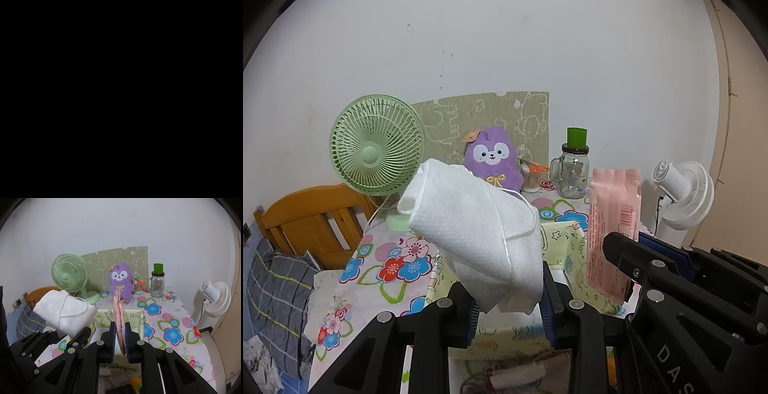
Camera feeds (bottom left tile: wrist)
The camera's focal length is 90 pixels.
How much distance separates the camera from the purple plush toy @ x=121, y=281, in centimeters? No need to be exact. Estimated at 50 centimeters.
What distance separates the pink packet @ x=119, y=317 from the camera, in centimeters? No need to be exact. Maybe 13 centimeters.
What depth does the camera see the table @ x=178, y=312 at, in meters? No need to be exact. Its depth is about 0.37 meters.
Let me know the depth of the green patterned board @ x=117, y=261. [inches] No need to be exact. Approximately 22 inches.
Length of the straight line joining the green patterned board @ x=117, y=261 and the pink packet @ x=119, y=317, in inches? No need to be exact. Somewhere around 20 inches.
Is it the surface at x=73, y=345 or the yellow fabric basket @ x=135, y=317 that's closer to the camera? It's the surface at x=73, y=345.
